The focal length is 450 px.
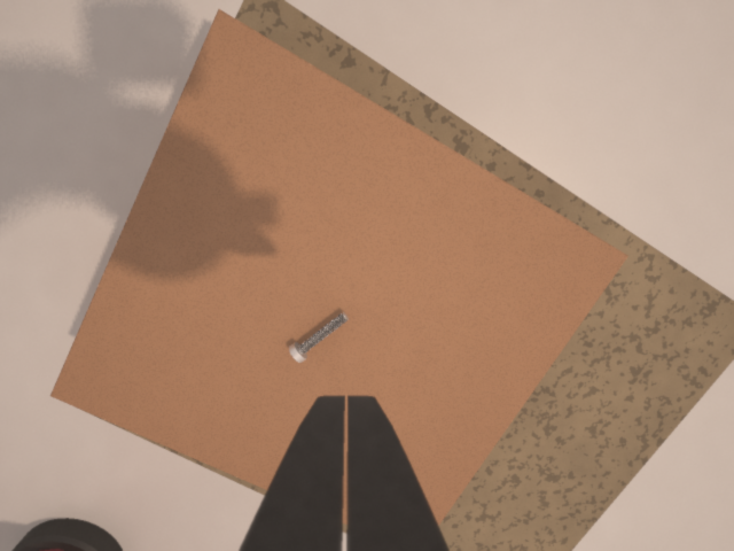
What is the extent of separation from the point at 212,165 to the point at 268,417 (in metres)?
0.149

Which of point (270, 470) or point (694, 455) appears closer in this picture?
point (270, 470)

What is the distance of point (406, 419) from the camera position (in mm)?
274

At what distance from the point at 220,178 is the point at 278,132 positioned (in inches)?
1.52

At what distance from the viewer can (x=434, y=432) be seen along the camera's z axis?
277 mm

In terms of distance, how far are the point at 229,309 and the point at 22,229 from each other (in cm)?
18.2

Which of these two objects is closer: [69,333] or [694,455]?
[69,333]

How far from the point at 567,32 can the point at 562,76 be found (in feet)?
0.087

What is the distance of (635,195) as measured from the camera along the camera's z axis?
324mm

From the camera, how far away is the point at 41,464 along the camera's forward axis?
36.0cm

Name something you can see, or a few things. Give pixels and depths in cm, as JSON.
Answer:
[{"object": "bolt", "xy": [315, 338], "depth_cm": 25.1}, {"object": "box", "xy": [310, 242], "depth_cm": 24.5}]

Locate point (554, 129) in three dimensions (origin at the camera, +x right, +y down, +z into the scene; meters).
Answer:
(0.130, -0.101, 0.310)

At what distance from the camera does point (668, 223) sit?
0.330 meters

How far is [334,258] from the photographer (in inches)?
9.76

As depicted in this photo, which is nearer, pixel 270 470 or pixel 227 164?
pixel 227 164

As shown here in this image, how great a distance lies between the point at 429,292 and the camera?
0.836ft

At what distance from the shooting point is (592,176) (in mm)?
319

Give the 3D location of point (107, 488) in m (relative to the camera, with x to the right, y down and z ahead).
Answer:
(-0.214, 0.175, 0.368)
